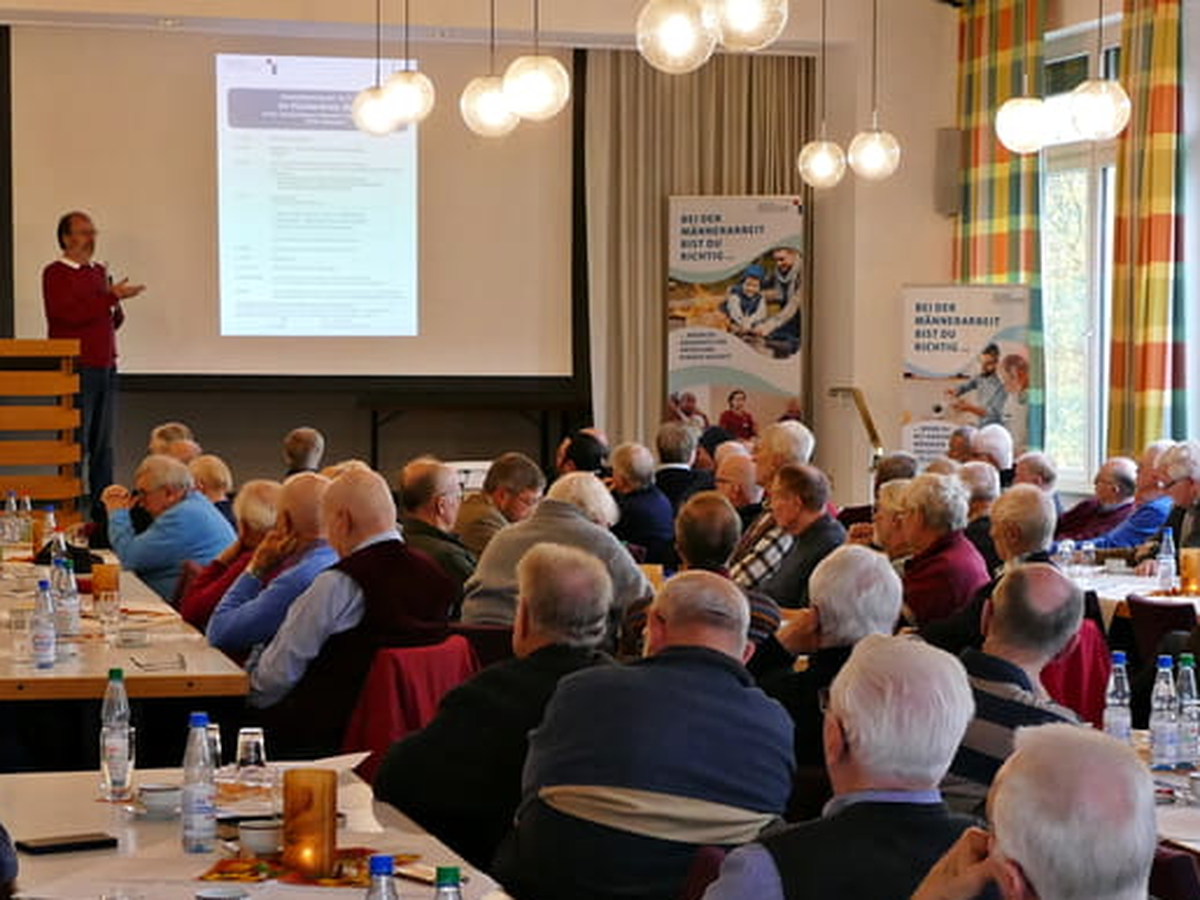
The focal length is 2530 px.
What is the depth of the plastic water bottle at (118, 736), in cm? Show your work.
Edges: (116, 667), (116, 805)
Real size ≈ 30.0 cm
Apparent size = 805 − 667 = 138 px
Depth = focal length × real size / apparent size = 2530 × 30.0 / 138 = 550.0 cm
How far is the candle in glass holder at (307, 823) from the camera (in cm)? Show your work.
Edges: (310, 764), (310, 880)
Real size ≈ 20.7 cm
Apparent size = 880 − 764 = 116 px
Depth = focal length × real size / apparent size = 2530 × 20.7 / 116 = 451.5 cm
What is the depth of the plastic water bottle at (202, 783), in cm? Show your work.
Edges: (201, 711), (197, 854)
Real size ≈ 27.2 cm
Apparent size = √((201 − 197)² + (854 − 711)²) = 143 px
Depth = focal length × real size / apparent size = 2530 × 27.2 / 143 = 481.2 cm
